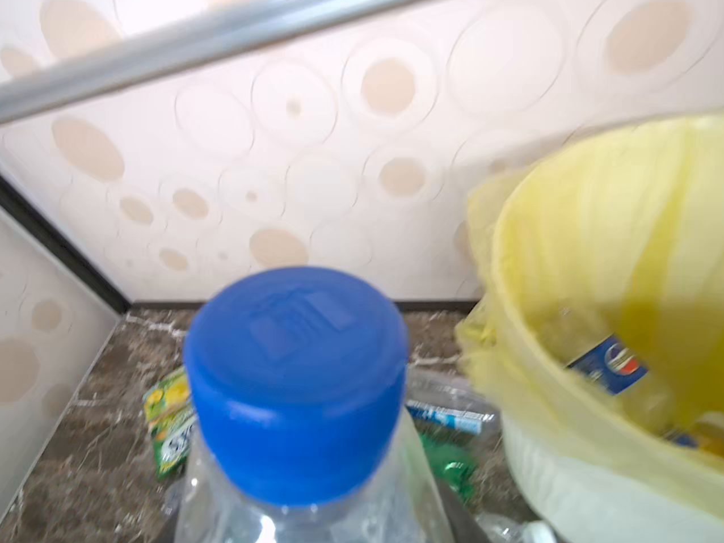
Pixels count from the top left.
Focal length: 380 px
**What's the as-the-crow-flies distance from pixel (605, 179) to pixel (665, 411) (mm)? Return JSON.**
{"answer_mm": 214}

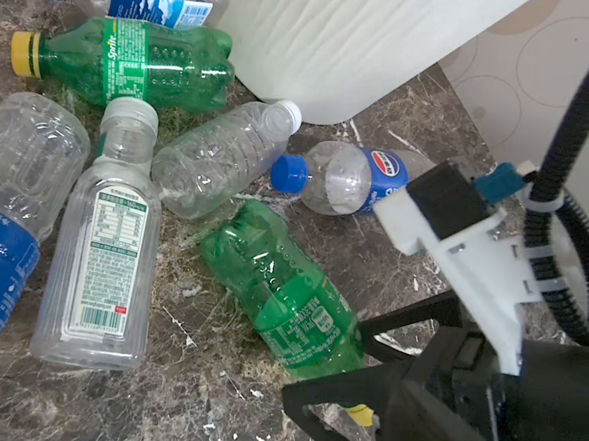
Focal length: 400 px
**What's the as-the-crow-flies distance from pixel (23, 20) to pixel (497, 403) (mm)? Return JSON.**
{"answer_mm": 373}

